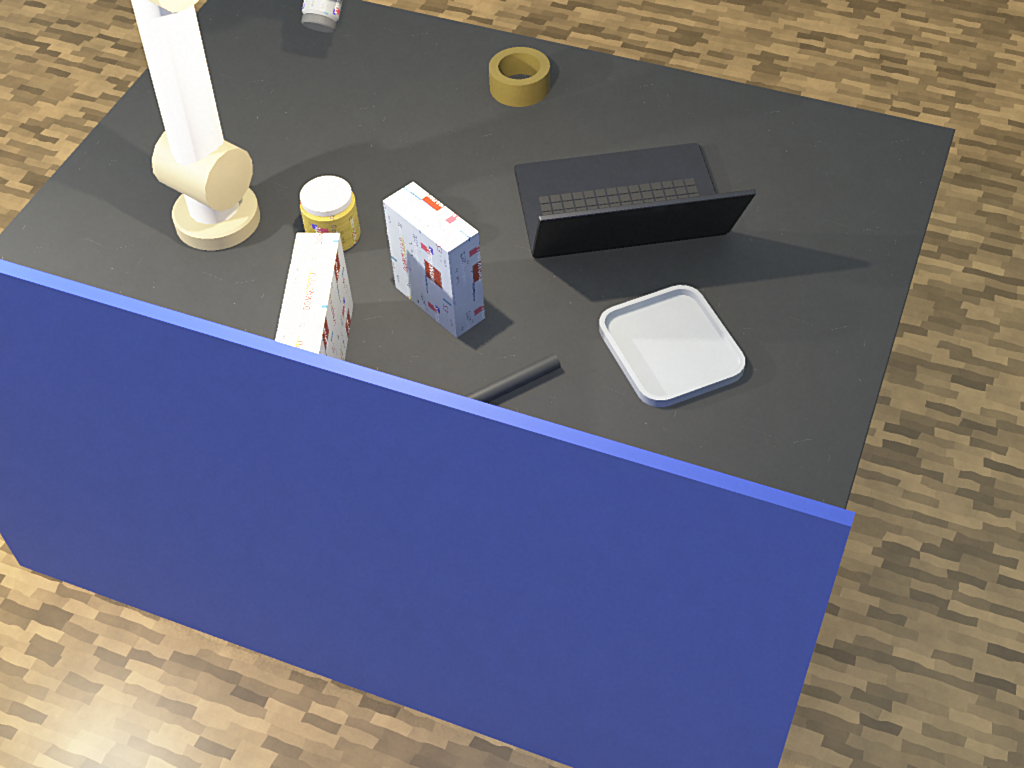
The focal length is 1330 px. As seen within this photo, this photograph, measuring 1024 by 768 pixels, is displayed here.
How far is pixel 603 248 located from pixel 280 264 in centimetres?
52.4

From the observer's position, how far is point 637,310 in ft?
6.78

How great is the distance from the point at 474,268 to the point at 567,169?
37.9 centimetres

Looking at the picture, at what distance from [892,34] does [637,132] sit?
1490mm

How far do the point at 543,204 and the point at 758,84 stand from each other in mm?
1401

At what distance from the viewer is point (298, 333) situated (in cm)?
184.9

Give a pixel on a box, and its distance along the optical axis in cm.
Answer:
(435, 258), 194.3 cm

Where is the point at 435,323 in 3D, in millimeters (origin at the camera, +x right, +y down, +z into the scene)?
(-119, -94, 2067)

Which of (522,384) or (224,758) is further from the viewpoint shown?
(224,758)

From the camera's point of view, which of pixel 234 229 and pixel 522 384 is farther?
pixel 234 229

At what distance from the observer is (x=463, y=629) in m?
2.03

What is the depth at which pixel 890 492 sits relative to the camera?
102.51 inches

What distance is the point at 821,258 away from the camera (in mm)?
2126

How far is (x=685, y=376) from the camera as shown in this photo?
1980 millimetres

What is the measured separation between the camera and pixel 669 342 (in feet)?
6.63

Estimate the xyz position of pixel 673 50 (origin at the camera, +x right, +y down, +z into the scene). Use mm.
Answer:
(424, -876, 3493)

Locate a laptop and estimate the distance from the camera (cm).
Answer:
(620, 188), 222.4 cm

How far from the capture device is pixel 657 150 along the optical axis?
228.2 centimetres

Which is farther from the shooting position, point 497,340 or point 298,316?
point 497,340
